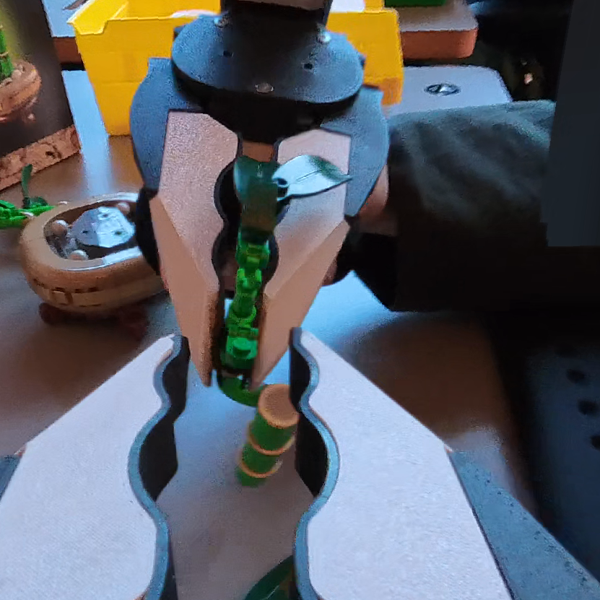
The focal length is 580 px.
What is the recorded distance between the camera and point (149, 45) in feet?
1.784

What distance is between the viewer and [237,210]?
211 mm

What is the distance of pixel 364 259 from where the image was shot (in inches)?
13.57

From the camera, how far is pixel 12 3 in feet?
1.560

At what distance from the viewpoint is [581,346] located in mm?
313

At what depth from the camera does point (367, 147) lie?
0.721 ft

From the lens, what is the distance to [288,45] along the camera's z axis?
242 mm

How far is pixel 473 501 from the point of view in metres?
0.084

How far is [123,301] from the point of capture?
0.320 meters
